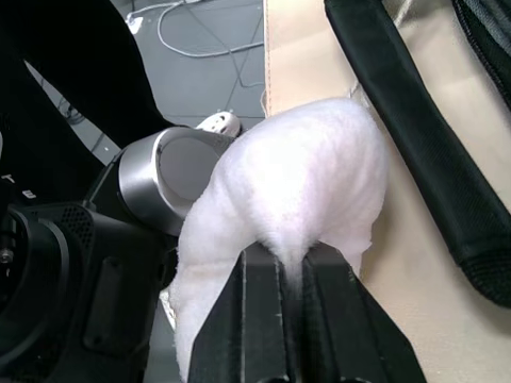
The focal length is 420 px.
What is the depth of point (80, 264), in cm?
22.7
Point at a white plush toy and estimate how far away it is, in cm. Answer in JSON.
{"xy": [298, 183], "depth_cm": 9.0}
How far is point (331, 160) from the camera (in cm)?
9.7
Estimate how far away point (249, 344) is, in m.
0.062
